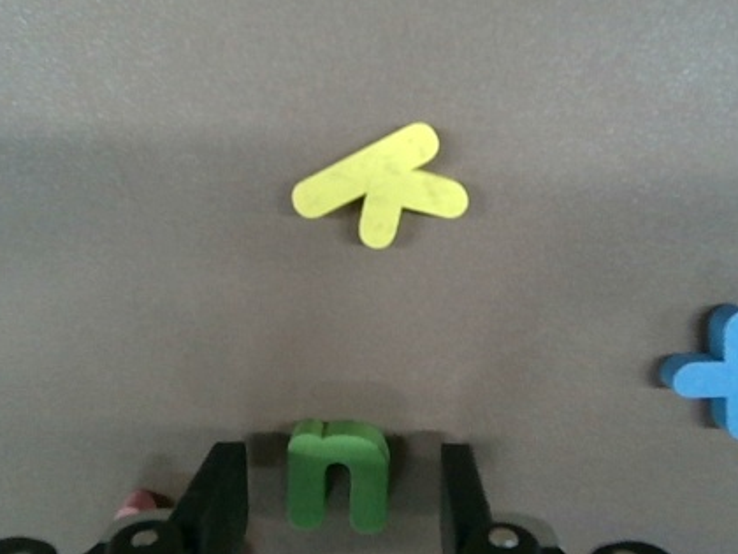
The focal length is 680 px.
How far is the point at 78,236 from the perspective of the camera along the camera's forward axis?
6.10 inches

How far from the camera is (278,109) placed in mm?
148

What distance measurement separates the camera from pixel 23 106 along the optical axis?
149 mm

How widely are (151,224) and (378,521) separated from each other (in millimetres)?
85

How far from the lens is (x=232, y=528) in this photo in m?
0.151

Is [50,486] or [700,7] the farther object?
[50,486]

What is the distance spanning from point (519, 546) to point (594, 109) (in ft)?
0.296

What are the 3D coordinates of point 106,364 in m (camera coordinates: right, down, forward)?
(-0.061, 0.020, 0.161)

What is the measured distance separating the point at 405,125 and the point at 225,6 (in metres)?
0.046

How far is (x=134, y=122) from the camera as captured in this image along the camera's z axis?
0.490ft

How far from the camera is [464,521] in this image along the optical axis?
12.7 centimetres

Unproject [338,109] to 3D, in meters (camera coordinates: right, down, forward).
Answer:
(-0.007, -0.036, 0.147)

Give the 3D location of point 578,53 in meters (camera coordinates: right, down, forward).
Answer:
(0.045, -0.048, 0.143)

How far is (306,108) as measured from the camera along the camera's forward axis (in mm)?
148

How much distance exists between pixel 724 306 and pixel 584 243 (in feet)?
0.116

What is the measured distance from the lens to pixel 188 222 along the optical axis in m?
0.154

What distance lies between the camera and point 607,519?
6.51 inches

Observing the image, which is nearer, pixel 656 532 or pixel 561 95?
pixel 561 95

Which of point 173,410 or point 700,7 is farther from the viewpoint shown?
point 173,410

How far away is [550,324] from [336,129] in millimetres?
66

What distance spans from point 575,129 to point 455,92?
0.090ft
